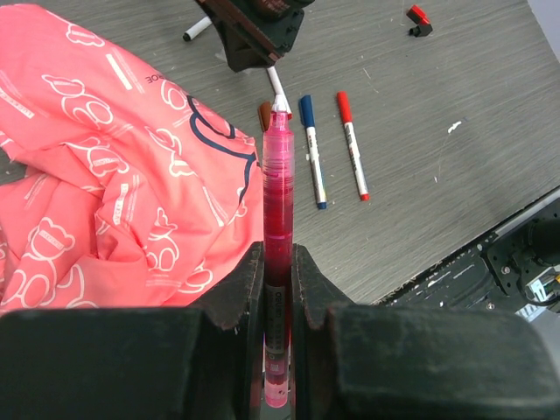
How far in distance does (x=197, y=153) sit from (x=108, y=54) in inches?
5.27

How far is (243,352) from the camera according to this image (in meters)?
0.07

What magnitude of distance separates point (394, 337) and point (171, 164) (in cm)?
30.6

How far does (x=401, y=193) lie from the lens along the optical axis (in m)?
0.45

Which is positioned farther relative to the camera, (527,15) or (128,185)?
(527,15)

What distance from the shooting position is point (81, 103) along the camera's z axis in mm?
293

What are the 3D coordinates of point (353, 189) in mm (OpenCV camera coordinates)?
(91, -27, 425)

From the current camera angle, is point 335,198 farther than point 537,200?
No

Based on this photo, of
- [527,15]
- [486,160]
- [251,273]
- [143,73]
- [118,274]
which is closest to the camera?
[251,273]

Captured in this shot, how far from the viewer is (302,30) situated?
0.44m

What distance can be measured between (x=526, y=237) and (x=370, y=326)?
0.56 meters

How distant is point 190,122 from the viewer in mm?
348

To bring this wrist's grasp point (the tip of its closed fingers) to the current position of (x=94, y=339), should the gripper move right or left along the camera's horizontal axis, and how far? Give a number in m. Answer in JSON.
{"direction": "left", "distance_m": 0.016}

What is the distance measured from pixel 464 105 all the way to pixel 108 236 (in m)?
0.50

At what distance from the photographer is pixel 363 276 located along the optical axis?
408 millimetres

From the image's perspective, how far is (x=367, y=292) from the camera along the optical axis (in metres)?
0.41

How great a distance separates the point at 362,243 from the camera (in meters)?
0.42

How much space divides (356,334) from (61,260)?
29.1 centimetres

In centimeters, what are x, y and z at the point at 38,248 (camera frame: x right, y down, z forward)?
(-18.4, 2.8, 25.8)

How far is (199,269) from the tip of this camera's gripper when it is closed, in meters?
0.19

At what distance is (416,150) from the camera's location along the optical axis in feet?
1.52

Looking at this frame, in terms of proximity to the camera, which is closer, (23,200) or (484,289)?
(23,200)

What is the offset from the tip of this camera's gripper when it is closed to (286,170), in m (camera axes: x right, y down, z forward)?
(0.004, -0.029, -0.046)

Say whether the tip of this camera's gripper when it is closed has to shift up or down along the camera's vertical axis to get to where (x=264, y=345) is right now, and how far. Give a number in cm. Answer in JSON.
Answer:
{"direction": "down", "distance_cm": 3.3}

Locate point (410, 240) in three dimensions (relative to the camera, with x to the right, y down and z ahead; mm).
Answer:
(166, 37, 437)

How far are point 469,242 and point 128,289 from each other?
0.43m

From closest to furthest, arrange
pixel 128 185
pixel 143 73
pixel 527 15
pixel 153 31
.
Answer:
pixel 128 185 < pixel 143 73 < pixel 153 31 < pixel 527 15
